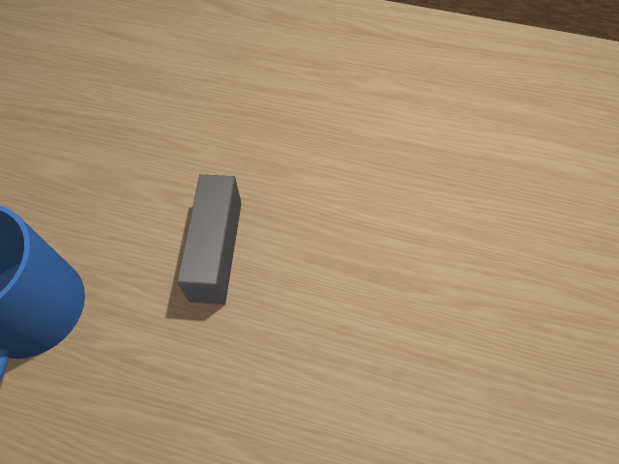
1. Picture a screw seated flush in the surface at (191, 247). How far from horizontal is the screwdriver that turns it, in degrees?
89
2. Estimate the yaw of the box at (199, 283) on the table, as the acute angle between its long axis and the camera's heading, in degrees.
5
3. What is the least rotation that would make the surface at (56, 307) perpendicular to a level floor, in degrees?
0
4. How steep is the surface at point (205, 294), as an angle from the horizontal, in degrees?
90
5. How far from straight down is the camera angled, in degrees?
28
